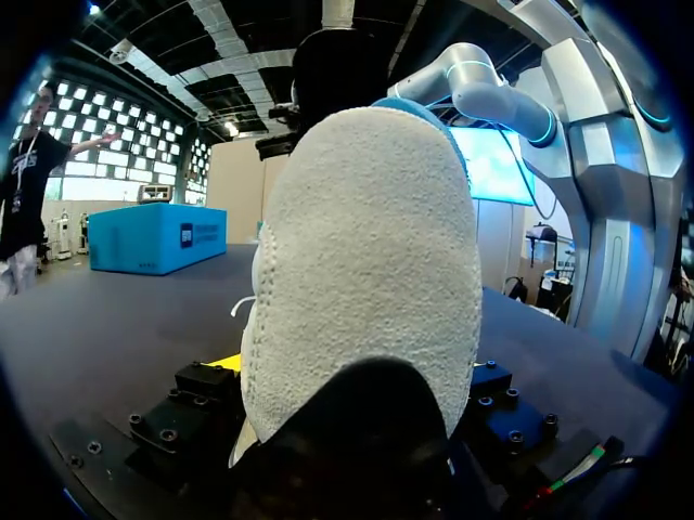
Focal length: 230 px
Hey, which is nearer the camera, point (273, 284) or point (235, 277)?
point (273, 284)

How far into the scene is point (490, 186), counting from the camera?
59.7 inches

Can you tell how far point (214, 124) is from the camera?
197.7 inches

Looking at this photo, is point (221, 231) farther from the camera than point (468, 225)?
yes

